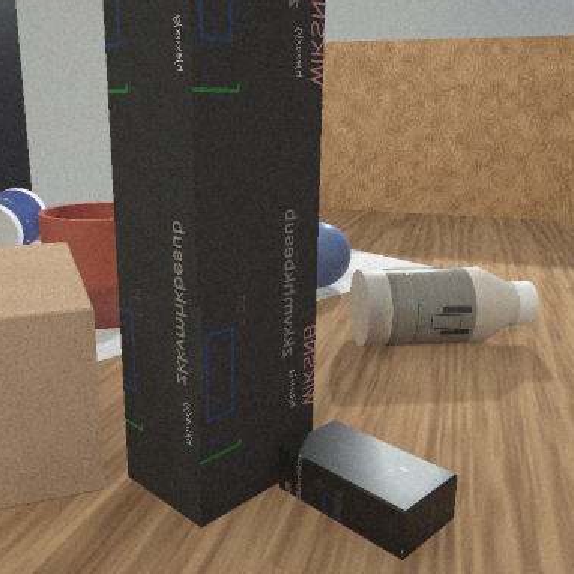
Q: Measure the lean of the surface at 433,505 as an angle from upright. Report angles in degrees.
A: 1°
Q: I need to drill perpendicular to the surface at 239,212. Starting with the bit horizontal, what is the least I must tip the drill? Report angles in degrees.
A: 0°
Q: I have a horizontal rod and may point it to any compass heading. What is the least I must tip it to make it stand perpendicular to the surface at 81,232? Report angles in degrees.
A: 1°
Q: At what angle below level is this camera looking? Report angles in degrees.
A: 16°
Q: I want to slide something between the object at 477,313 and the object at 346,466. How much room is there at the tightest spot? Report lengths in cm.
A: 12.5 cm
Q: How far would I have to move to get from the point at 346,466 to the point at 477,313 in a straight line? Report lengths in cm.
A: 19.6 cm
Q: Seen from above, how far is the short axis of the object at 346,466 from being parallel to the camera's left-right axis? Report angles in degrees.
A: 46°
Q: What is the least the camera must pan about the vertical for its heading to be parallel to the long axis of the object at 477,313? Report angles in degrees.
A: 81°
